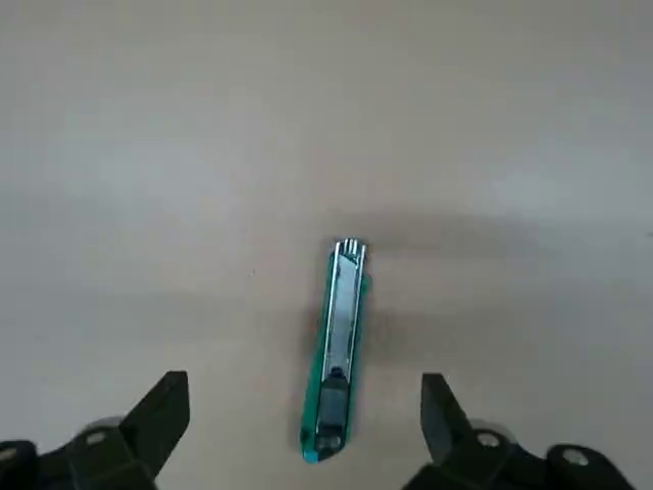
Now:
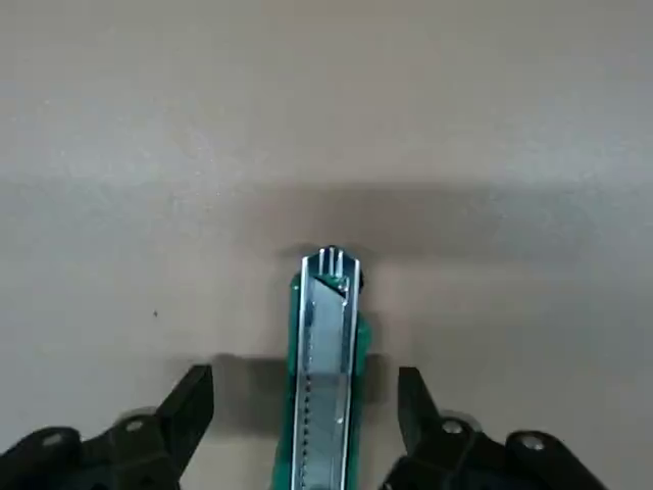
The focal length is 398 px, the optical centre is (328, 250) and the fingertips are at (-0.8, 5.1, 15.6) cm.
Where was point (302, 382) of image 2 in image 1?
[331, 319]
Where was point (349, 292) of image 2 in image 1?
[360, 261]
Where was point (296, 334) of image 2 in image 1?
[329, 288]
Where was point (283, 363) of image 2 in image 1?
[319, 308]
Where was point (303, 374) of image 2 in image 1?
[332, 313]
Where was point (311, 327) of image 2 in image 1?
[338, 284]
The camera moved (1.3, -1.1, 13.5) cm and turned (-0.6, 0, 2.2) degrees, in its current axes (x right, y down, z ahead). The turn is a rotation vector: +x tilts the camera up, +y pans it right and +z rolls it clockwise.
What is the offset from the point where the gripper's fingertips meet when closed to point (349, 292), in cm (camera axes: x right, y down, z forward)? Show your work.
Same point in image 1: (360, 261)
Lens distortion: small
Without the rotation = (360, 261) rotated by (0.6, 0, -2.2) degrees = (360, 256)
Disparity in y = 256 − 292 = -36 px
Pixels from centre = 256 − 250 = 6 px
Depth = (focal length × move down − pixels from centre × move ahead) / disparity = (398 × (-1.1) − 6 × 13.5) / (-36) = (-437.8 − 81) / (-36) = -518.8 / (-36) = 14.4 cm
Right of the camera = (x − centre x) × depth / focal length = (349 − 328) × 14.4 / 398 = 0.8 cm
Down from the camera = (y − centre y) × depth / focal length = (292 − 250) × 14.4 / 398 = 1.5 cm
Offset = (right, down, depth) − fingertips = (0.8, 1.5, 14.4) − (-0.8, 5.1, 15.6) = (1.6, -3.6, -1.2) cm
Between the fingers? no
